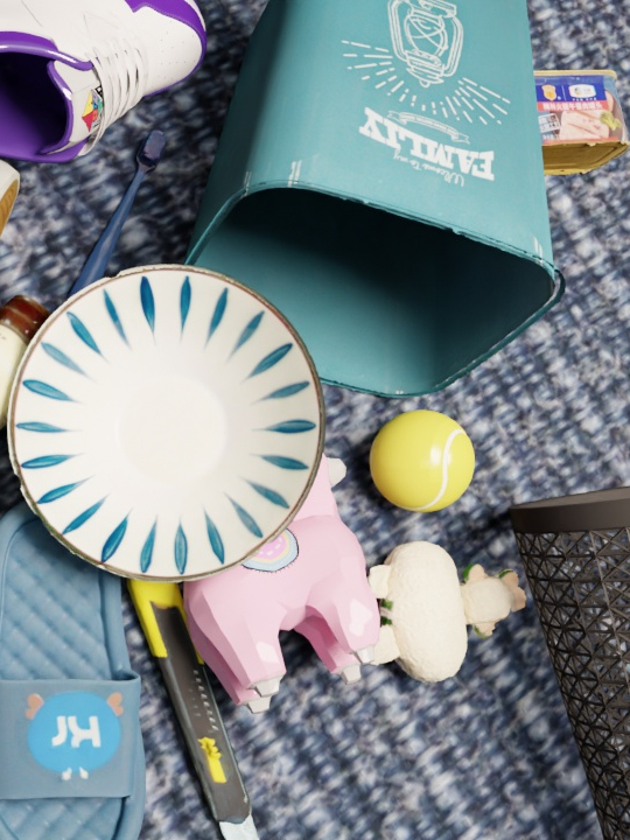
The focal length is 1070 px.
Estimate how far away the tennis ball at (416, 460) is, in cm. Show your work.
Edge pixels: (369, 460), (475, 460)
Actual size ≈ 6.8 cm
Size in pixels = 475 − 369 = 106 px
Distance = focal length × actual size / size in pixels = 1070 × 6.8 / 106 = 68.6 cm
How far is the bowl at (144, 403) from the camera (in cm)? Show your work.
Edge pixels: (6, 423), (323, 423)
Actual size ≈ 18.5 cm
Size in pixels = 323 − 6 = 317 px
Distance = focal length × actual size / size in pixels = 1070 × 18.5 / 317 = 62.4 cm
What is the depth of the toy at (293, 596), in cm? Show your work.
Edge pixels: (322, 457), (370, 657)
Actual size ≈ 12.2 cm
Size in pixels = √((370 − 322)² + (657 − 457)²) = 206 px
Distance = focal length × actual size / size in pixels = 1070 × 12.2 / 206 = 63.4 cm
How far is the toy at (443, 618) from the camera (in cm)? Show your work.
Edge pixels: (374, 595), (525, 595)
Actual size ≈ 9.5 cm
Size in pixels = 525 − 374 = 151 px
Distance = focal length × actual size / size in pixels = 1070 × 9.5 / 151 = 67.3 cm
